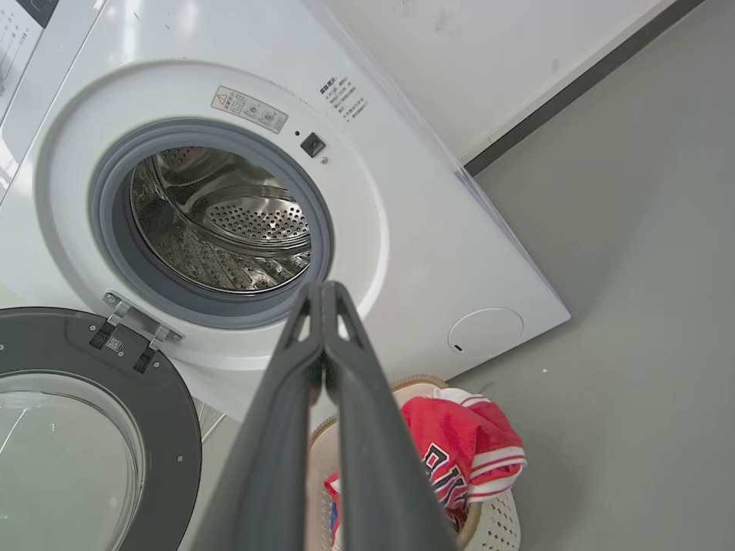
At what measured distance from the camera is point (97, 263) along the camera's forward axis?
52.4 cm

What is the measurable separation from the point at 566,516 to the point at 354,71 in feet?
1.891

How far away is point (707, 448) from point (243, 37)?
657 mm

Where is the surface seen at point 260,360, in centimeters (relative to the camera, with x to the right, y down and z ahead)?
(-19.1, 15.0, 65.1)

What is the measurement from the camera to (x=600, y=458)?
19.94 inches

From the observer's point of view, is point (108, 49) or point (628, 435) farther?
point (628, 435)

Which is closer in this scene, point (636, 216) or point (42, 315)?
point (42, 315)

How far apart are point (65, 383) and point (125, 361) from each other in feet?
0.273

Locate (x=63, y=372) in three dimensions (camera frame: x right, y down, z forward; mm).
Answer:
(-428, 137, 474)

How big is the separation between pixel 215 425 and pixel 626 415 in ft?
3.788

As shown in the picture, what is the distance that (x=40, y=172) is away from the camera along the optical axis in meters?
0.423

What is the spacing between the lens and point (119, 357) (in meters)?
0.534

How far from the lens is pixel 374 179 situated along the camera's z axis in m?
0.447

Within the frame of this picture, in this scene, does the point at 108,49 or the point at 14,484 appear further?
the point at 14,484

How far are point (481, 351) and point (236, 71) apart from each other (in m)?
0.541

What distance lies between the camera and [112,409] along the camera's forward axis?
1.659ft

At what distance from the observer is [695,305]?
1.789 feet

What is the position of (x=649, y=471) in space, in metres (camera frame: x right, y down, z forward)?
(0.325, 0.227, 0.466)

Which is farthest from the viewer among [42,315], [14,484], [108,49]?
[42,315]

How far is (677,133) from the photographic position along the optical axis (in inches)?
28.80

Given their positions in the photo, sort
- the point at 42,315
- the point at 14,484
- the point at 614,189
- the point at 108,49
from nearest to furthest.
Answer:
1. the point at 108,49
2. the point at 14,484
3. the point at 42,315
4. the point at 614,189

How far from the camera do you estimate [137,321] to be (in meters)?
0.580

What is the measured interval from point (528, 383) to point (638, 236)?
0.987 feet
